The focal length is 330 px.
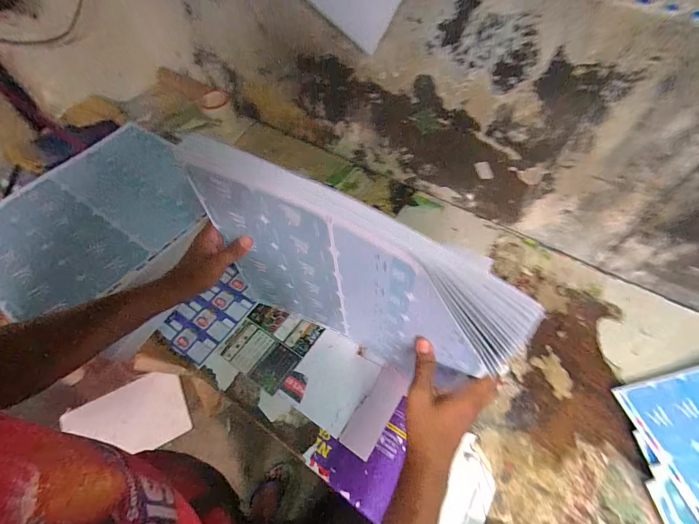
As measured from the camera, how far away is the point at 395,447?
1.674 feet

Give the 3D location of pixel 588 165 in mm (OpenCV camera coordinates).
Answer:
(406, -164, 567)

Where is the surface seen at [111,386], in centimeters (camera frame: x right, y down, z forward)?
(-97.9, 51.4, 136.8)

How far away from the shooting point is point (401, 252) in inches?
11.23

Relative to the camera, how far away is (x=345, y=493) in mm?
481

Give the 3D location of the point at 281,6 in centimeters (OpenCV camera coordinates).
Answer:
(-14.3, -53.8, 69.9)

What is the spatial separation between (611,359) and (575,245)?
23.4 cm

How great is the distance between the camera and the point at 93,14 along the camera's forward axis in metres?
1.066

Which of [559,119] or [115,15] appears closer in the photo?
[559,119]

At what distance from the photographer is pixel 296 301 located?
580 millimetres

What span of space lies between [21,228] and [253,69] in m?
0.650

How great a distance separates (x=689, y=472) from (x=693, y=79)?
545mm

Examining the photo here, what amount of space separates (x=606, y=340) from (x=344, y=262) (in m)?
0.539

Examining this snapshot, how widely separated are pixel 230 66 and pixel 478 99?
723 millimetres

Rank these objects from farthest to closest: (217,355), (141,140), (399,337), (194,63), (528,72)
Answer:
(194,63), (141,140), (217,355), (528,72), (399,337)

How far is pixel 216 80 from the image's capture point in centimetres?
101.6

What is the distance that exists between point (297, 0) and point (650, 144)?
2.175 ft

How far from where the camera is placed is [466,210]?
0.781 meters

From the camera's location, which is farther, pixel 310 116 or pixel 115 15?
pixel 115 15

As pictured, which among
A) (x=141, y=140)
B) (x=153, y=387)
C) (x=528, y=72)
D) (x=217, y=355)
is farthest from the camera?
(x=153, y=387)

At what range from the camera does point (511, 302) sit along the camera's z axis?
0.250 m

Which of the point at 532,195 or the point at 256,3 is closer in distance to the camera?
the point at 532,195

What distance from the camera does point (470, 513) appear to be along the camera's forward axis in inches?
18.27
